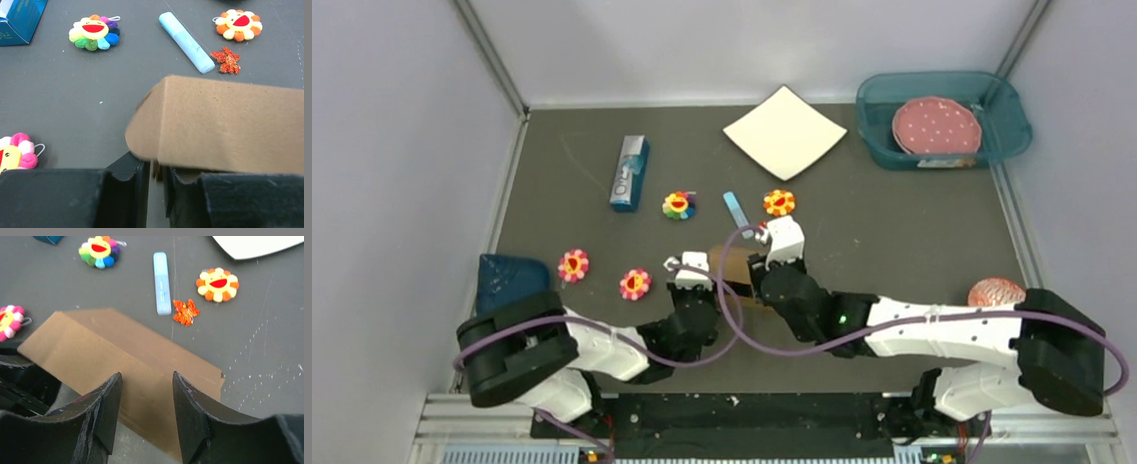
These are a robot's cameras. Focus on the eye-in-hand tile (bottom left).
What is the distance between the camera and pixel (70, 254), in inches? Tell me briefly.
The distance between the lens and pixel (70, 254) is 13.8 in.

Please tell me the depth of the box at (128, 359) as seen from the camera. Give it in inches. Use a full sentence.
Looking through the camera, the box at (128, 359) is about 6.4 in away.

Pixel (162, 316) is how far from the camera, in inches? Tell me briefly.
From the lens, pixel (162, 316) is about 12.1 in away.

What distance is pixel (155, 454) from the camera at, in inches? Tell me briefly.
Pixel (155, 454) has a depth from the camera of 9.7 in.

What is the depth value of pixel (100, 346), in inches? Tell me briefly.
The photo places pixel (100, 346) at a depth of 6.5 in.

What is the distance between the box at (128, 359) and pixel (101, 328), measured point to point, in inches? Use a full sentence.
The Euclidean distance from the box at (128, 359) to pixel (101, 328) measures 1.9 in.

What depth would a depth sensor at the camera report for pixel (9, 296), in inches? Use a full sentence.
The estimated depth of pixel (9, 296) from the camera is 12.7 in.

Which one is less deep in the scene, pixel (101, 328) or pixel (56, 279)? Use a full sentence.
Weighing pixel (101, 328) against pixel (56, 279) for camera distance, the nearer is pixel (101, 328).

